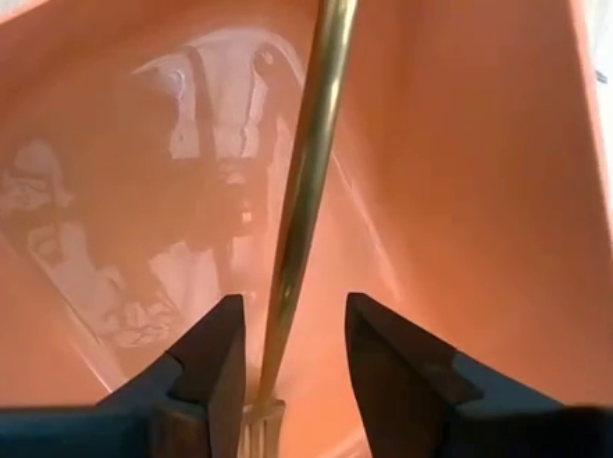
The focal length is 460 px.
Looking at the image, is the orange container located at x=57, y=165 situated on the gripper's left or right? left
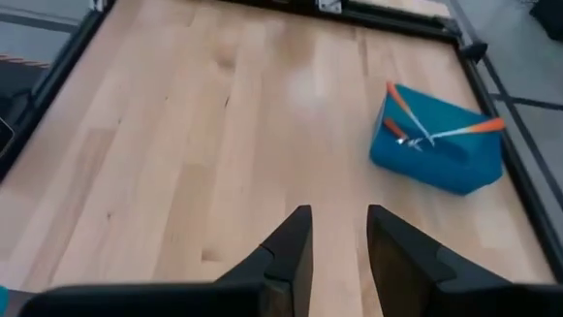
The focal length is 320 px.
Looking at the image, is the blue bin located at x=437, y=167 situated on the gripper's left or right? right
